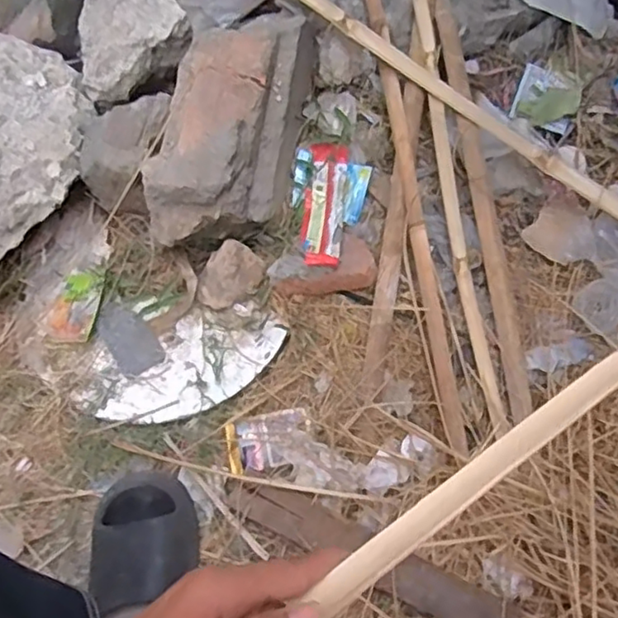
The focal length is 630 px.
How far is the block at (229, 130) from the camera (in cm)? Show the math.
Edge pixels: (248, 22), (196, 243)
Physical size ~ 30.7 cm
Apparent size = sqrt((248 - 196)**2 + (243 - 22)**2) = 227 px
Depth = focal length * physical size / apparent size = 630 * 30.7 / 227 = 85.2 cm
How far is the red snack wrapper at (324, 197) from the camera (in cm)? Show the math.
Edge pixels: (330, 143), (317, 266)
Physical size ~ 17.4 cm
Apparent size = sqrt((330 - 317)**2 + (266 - 143)**2) = 124 px
Depth = focal length * physical size / apparent size = 630 * 17.4 / 124 = 88.4 cm
